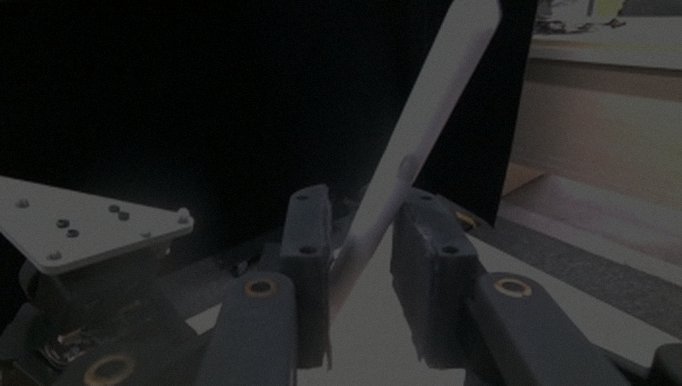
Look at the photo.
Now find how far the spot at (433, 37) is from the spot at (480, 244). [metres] 1.09 metres.
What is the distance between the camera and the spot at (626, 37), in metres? 1.41 metres.
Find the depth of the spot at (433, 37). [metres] 1.49 metres.
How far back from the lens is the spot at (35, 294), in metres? 0.17 metres.
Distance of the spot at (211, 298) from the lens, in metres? 1.43 metres.
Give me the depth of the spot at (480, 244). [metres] 0.59 metres.
